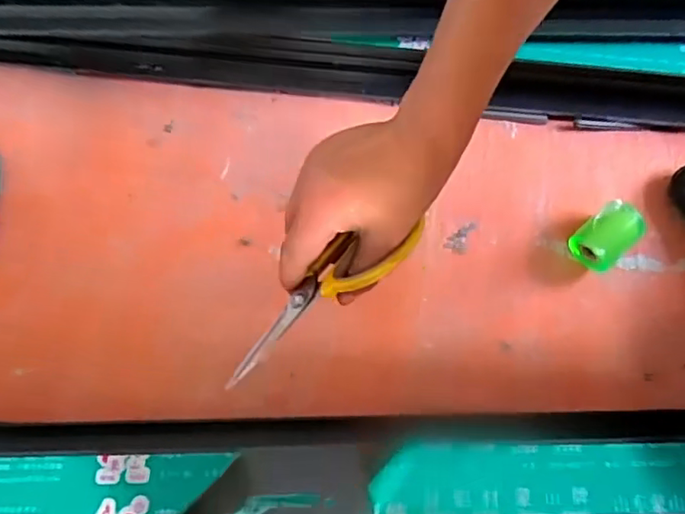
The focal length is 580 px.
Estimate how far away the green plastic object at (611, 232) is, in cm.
55.3
